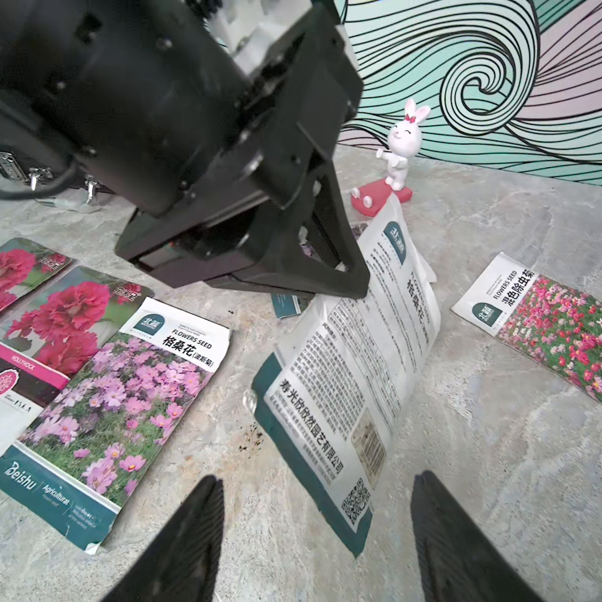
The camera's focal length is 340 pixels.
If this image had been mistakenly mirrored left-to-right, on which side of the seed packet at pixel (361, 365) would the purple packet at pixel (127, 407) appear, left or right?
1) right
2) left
1
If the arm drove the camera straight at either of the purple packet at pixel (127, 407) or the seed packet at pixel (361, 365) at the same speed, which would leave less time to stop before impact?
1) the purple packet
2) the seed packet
2
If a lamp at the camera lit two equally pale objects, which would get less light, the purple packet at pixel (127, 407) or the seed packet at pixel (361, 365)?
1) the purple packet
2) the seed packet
1
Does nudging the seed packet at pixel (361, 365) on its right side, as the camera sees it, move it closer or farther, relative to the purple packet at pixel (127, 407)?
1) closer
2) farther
1
